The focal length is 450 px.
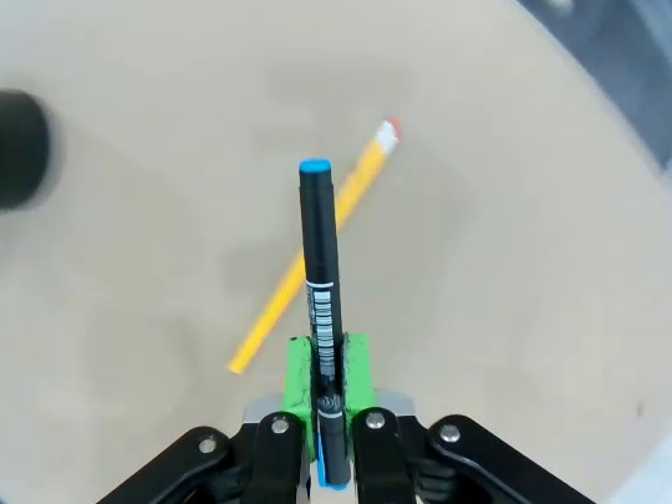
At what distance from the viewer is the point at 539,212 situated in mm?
282

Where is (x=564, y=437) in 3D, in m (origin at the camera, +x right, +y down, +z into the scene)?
(0.198, 0.158, 0.332)

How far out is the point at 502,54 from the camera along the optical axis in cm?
25.4

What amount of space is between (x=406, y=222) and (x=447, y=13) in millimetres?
134

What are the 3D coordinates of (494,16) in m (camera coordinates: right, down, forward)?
(0.100, -0.149, 0.247)

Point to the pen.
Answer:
(317, 258)

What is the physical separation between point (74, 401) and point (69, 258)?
11.3 cm

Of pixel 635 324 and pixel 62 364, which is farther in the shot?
pixel 635 324

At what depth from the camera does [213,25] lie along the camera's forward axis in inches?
9.27

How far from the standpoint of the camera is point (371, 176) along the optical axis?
267 mm

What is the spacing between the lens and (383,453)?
9.0 cm

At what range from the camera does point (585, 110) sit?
267mm

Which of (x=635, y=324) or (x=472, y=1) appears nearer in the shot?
(x=472, y=1)

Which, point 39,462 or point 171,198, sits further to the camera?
point 39,462

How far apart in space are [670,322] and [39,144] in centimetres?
49.5

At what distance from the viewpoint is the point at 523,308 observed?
0.980ft

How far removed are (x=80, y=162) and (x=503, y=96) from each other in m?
0.269

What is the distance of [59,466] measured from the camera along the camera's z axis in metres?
0.299
